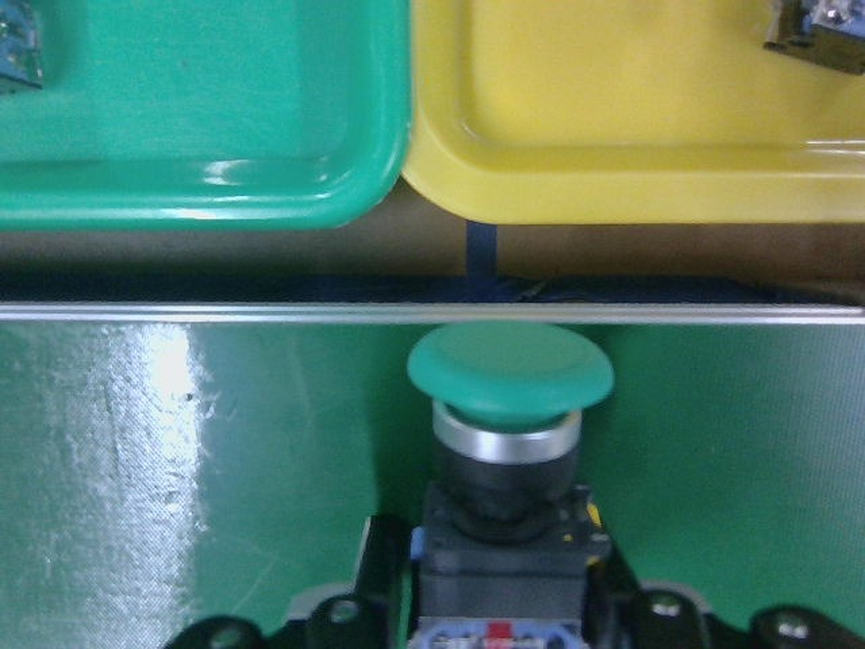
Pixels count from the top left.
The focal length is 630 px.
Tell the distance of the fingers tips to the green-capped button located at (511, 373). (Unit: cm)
6.3
